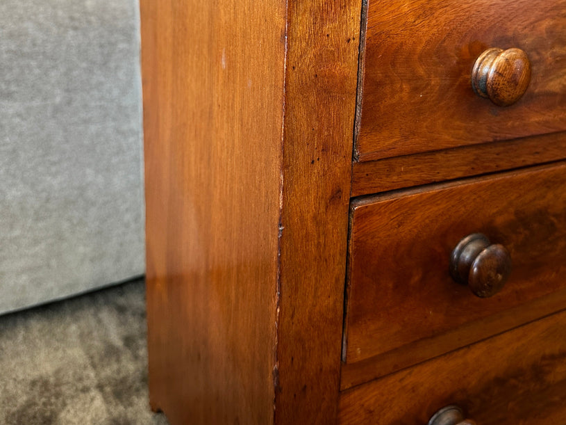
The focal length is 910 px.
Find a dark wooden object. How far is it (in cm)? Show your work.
Pixel: (480, 265)
Opposite edges: (458, 244), (503, 285)
Apparent size = √((503 - 458)² + (285 - 244)²) = 61 px
Actual size ≈ 4.0 cm
Depth = focal length × actual size / apparent size = 910 × 4.0 / 61 = 59.7 cm
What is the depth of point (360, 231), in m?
0.566
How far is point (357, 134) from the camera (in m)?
0.549
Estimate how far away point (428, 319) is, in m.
0.609
